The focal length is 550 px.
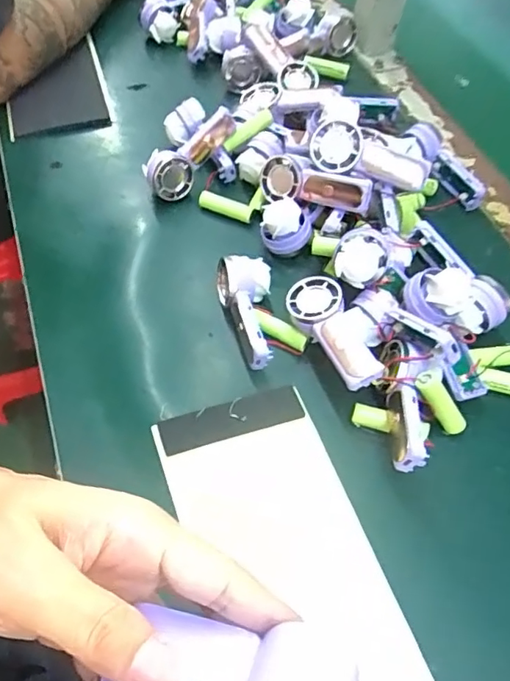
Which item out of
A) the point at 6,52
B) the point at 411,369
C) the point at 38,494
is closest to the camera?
the point at 38,494

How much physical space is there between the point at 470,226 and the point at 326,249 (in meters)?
0.144

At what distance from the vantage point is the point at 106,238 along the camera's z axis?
0.493 meters

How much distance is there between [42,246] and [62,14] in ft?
1.035

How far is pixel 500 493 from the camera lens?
369 millimetres

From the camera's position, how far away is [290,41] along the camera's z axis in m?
0.594

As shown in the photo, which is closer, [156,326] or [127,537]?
[127,537]

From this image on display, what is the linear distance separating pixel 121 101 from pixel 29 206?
0.637 ft

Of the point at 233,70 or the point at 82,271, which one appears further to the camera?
the point at 233,70

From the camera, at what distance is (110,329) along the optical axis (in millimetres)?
432

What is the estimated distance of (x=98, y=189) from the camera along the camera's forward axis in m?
0.527

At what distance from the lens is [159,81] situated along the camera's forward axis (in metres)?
0.649

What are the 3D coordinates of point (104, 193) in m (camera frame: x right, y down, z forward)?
(-0.146, -0.140, 0.522)

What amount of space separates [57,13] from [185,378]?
476mm

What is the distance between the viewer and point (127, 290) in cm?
45.8

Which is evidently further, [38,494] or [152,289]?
[152,289]

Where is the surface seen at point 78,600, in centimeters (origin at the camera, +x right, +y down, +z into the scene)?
(-5.9, 8.6, 17.3)

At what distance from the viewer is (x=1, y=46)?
544mm

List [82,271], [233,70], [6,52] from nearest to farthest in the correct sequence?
[82,271], [6,52], [233,70]

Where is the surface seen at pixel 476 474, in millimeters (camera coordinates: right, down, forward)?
(144, 89, 376)

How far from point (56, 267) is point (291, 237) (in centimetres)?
20.2

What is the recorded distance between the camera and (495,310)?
42.1 cm

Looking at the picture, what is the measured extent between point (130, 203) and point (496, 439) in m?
0.364
